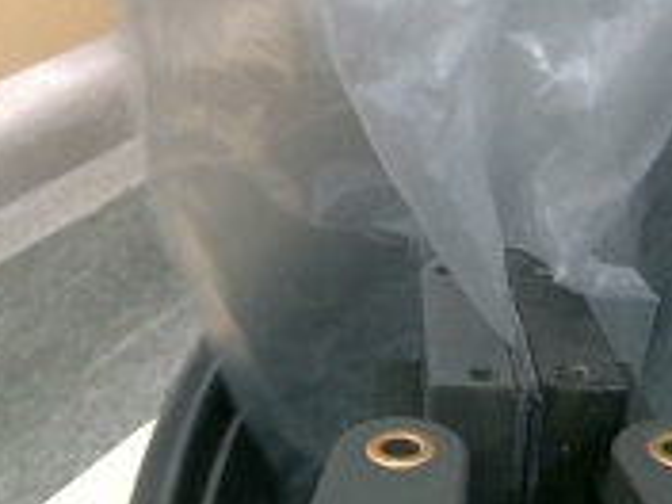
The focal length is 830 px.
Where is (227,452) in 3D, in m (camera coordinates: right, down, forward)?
(-0.022, 0.041, 0.172)

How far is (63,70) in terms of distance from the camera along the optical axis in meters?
2.362

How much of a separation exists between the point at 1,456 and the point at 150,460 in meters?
1.312

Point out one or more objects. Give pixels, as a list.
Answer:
- bag [601, 55]

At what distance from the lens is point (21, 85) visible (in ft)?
7.601

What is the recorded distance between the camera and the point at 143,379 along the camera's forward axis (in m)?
1.439

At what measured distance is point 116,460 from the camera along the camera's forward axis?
0.494 metres

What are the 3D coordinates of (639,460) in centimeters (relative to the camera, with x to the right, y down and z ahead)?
(2.6, 1.8, 6.9)

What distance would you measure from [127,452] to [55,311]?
3.823 ft

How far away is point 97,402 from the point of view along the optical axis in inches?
55.53

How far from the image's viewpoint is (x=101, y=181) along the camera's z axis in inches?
75.57

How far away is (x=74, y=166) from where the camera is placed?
77.83 inches

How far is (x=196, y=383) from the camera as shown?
17.2cm
